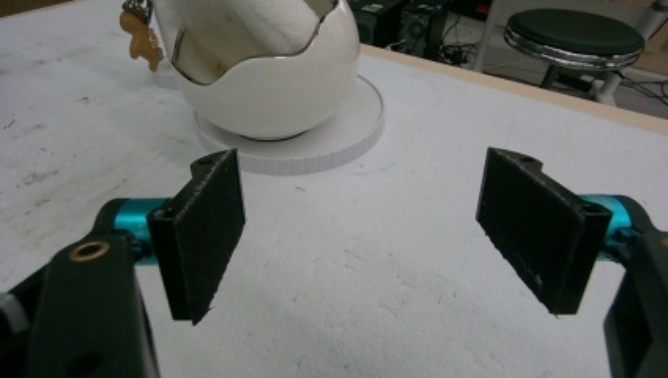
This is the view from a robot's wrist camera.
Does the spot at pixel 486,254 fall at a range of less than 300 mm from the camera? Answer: Yes
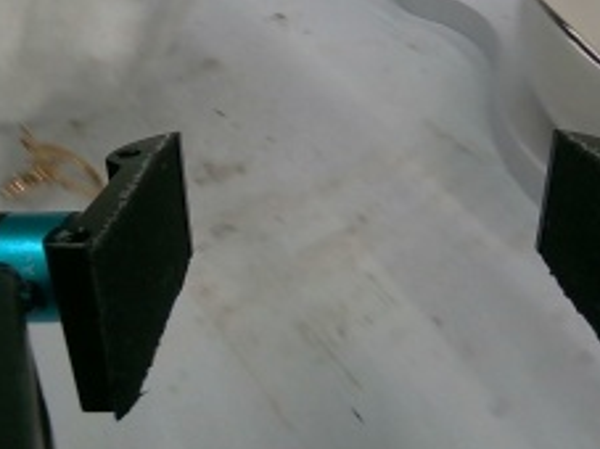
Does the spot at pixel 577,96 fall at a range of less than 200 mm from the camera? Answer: Yes
